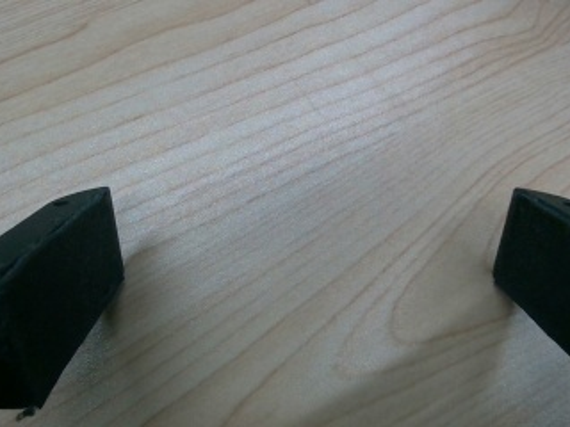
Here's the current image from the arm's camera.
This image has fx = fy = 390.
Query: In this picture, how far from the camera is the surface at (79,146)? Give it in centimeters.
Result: 10.9
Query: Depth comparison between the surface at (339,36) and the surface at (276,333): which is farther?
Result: surface at (339,36)
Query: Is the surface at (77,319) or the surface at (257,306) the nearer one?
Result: surface at (77,319)
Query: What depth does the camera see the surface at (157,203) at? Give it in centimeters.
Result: 10.4
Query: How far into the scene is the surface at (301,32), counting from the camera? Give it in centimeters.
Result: 12.8
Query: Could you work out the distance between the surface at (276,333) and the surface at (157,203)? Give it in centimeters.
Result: 4.7
